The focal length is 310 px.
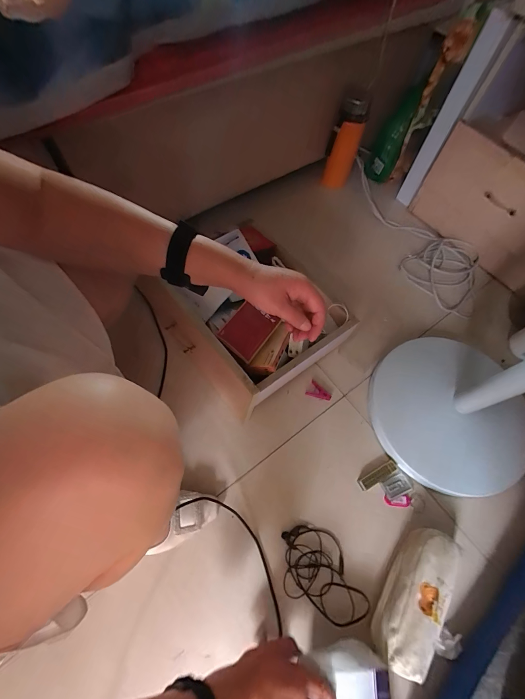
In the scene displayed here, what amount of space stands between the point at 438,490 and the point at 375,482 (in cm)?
12.6

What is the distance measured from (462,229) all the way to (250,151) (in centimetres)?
58.3

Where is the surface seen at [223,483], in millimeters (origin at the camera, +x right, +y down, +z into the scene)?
(-74, 255, 579)

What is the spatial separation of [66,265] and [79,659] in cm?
56.6

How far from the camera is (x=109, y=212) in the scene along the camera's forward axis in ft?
1.075

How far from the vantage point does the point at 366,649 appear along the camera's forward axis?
444 mm

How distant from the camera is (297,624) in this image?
0.477 meters

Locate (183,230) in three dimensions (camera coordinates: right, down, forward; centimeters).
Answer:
(-9.1, -13.5, 35.0)

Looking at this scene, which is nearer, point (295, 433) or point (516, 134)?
point (295, 433)

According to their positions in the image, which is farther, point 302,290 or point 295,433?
point 295,433

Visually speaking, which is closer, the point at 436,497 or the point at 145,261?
the point at 145,261

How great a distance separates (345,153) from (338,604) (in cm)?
104.5

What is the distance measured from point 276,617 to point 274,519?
0.461ft

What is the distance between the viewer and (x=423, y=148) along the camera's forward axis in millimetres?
850

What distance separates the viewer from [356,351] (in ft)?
2.327

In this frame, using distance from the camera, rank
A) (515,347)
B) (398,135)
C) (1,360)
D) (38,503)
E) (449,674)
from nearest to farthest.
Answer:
1. (38,503)
2. (1,360)
3. (449,674)
4. (515,347)
5. (398,135)

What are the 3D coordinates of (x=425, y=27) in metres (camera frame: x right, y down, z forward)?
(0.375, -0.741, 0.716)

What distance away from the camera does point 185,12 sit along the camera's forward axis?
448 millimetres

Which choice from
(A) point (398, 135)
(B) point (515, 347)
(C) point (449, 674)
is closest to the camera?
(C) point (449, 674)

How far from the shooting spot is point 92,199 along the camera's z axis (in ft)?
1.055

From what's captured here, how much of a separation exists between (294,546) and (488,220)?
2.804 feet

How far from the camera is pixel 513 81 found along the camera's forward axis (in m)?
0.673

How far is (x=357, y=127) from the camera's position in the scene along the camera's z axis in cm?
78.3
